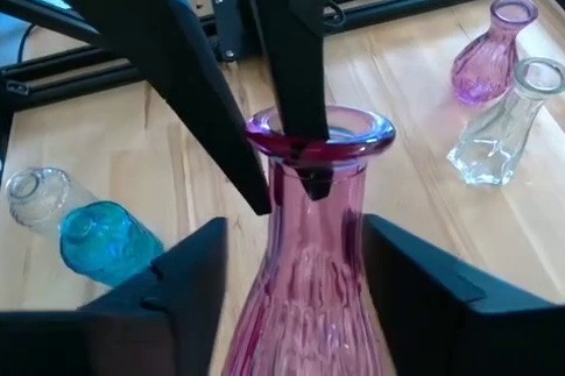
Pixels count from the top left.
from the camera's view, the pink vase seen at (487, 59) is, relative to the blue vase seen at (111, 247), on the right.
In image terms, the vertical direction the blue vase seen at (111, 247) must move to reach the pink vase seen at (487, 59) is up.
